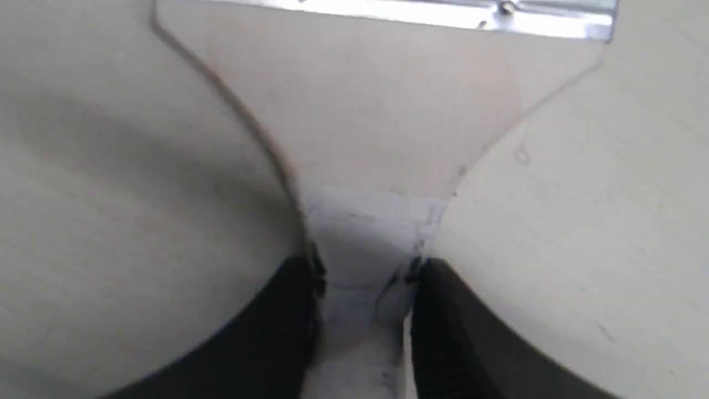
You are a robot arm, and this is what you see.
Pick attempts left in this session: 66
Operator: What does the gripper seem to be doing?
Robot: Gripping a flared, flat object
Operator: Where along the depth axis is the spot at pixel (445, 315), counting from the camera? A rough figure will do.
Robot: Roughly 89 mm
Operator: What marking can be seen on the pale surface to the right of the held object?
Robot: There is a small ring-shaped mark on it.
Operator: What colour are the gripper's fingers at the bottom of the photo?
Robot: The gripper's fingers are black.
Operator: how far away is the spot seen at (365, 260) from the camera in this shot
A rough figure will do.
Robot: Roughly 106 mm
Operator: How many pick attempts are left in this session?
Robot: There are 66 pick attempts left in this session.
